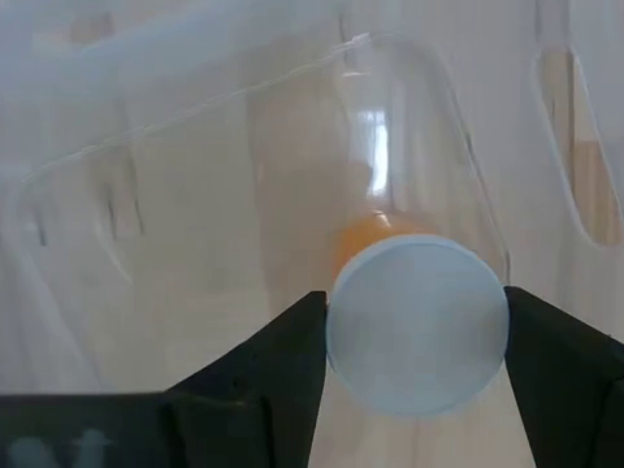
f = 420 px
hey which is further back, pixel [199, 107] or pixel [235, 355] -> pixel [199, 107]
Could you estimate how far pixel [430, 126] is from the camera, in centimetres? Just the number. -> 16.4
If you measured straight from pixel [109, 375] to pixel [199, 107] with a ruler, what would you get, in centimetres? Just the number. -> 11.1
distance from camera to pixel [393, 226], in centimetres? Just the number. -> 16.1
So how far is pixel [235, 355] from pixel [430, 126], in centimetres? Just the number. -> 12.5
